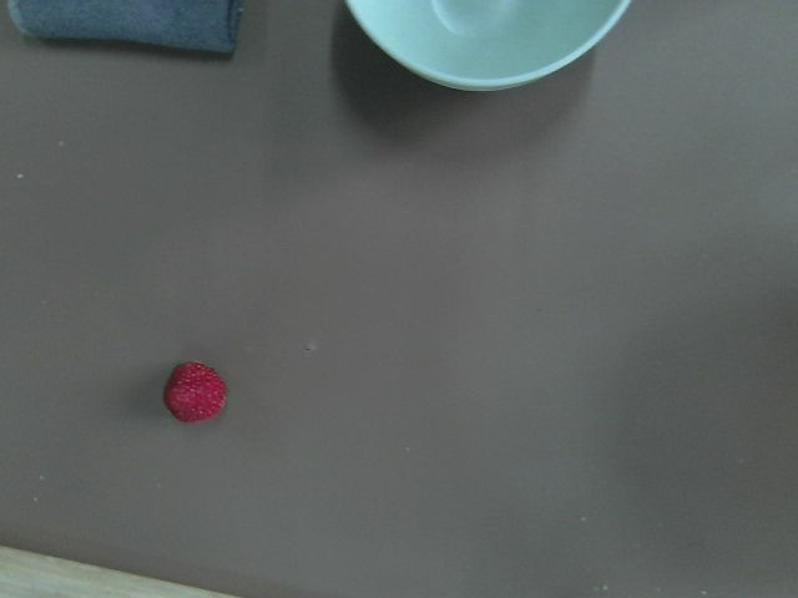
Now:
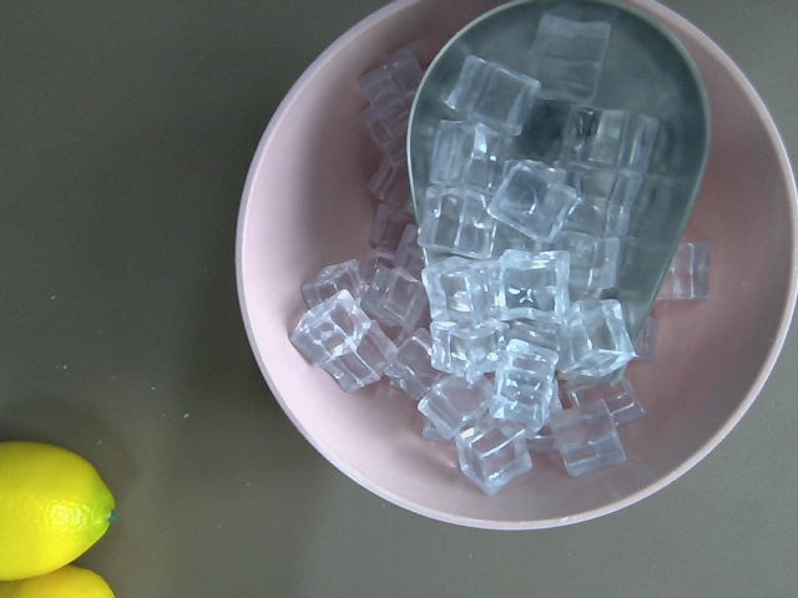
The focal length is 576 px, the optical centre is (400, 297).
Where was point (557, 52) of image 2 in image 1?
out of view
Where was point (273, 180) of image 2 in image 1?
out of view
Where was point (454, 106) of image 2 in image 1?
out of view
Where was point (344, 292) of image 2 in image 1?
out of view
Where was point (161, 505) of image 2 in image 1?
out of view
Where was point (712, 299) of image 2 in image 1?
out of view
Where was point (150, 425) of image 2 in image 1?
out of view
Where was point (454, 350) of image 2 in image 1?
out of view
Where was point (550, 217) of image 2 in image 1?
out of view
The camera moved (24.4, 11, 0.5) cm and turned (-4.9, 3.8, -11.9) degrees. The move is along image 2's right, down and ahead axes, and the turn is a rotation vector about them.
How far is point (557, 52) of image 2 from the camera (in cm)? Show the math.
Same point in image 1: out of view, so can't triangulate
Estimated depth ≈ 20.2 cm
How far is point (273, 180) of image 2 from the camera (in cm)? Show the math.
Same point in image 1: out of view, so can't triangulate
Estimated depth ≈ 22.2 cm
